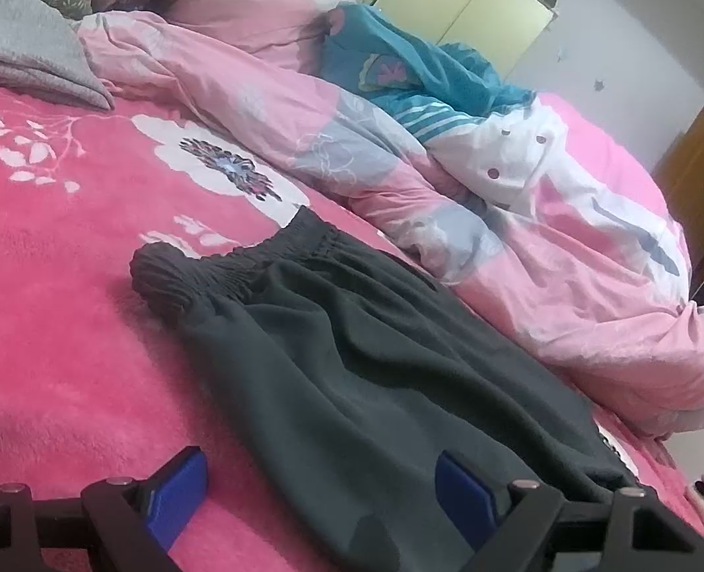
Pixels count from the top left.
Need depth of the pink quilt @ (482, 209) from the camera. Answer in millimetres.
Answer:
In camera coordinates, the pink quilt @ (482, 209) has a depth of 888 mm.
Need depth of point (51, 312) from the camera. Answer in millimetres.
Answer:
In camera coordinates, point (51, 312) has a depth of 150 mm.
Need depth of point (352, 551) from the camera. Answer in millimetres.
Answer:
In camera coordinates, point (352, 551) has a depth of 134 mm.
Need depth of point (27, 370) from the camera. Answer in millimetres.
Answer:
In camera coordinates, point (27, 370) has a depth of 124 mm.
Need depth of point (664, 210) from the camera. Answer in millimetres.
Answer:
In camera coordinates, point (664, 210) has a depth of 894 mm.
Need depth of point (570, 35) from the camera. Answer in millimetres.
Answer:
In camera coordinates, point (570, 35) has a depth of 2314 mm.
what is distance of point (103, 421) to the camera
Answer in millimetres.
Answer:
Point (103, 421) sits 129 mm from the camera.
